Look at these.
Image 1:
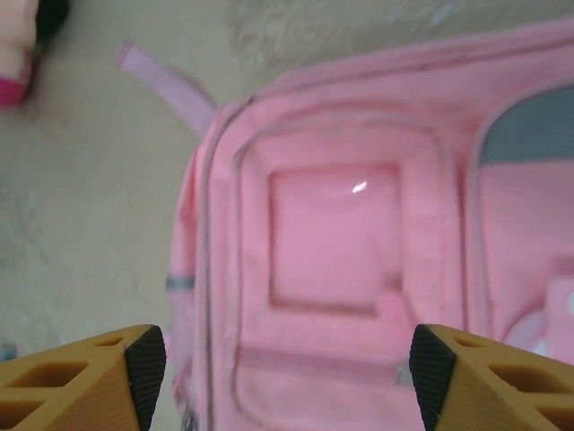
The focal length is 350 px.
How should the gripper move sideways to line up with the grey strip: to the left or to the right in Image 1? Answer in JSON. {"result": "left"}
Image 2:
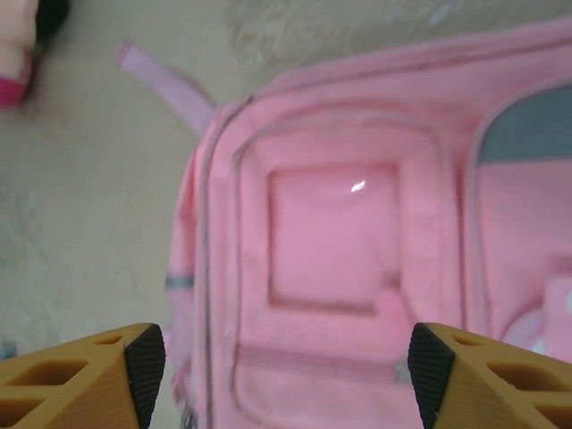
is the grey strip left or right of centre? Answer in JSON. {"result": "left"}
